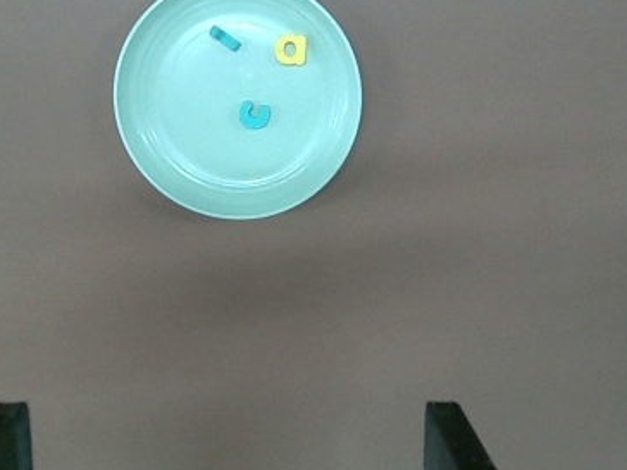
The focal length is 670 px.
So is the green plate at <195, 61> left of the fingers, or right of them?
The answer is left.
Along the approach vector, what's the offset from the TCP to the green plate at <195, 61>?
0.390 meters.
